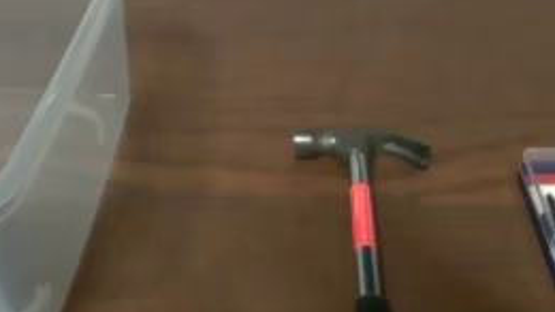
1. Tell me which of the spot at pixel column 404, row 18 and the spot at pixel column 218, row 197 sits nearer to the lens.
The spot at pixel column 218, row 197.
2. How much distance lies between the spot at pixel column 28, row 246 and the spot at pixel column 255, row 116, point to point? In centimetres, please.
Approximately 16.3 centimeters.
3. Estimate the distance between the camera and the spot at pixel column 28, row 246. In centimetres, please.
Approximately 24.3 centimeters.
